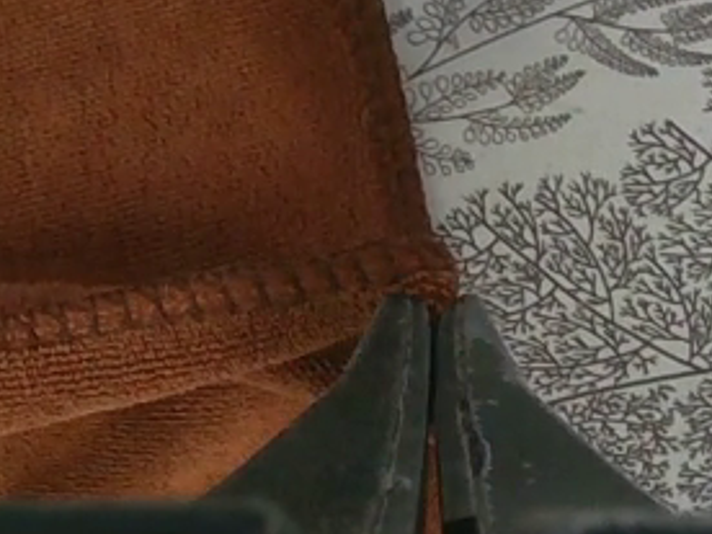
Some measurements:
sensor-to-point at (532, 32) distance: 0.184 m
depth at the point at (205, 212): 0.200 m
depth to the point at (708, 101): 0.180 m
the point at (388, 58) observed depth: 0.188 m
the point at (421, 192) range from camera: 0.194 m
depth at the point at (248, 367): 0.183 m
